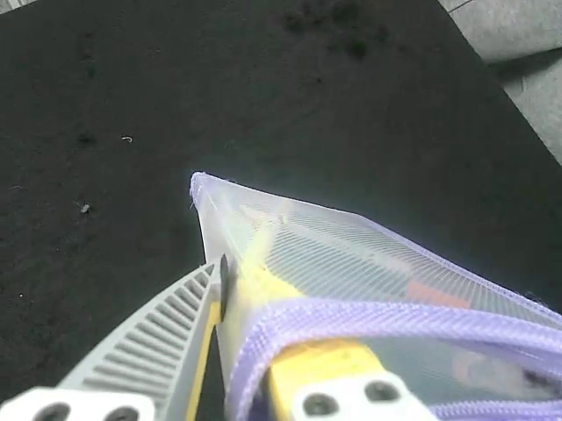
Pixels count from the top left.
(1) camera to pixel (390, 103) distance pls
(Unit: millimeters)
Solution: The estimated depth of pixel (390, 103) from the camera is 363 millimeters.
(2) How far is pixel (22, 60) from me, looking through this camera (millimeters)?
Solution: The distance between the lens and pixel (22, 60) is 320 millimeters.
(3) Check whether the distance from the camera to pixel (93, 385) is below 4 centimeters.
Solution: Nope.
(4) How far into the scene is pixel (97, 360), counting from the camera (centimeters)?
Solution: Along the camera's viewing axis, pixel (97, 360) is 8.7 centimeters out.
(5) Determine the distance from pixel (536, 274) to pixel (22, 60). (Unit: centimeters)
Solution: The real-world distance between pixel (536, 274) and pixel (22, 60) is approximately 46.4 centimeters.
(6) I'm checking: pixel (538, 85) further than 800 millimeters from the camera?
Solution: Nope.
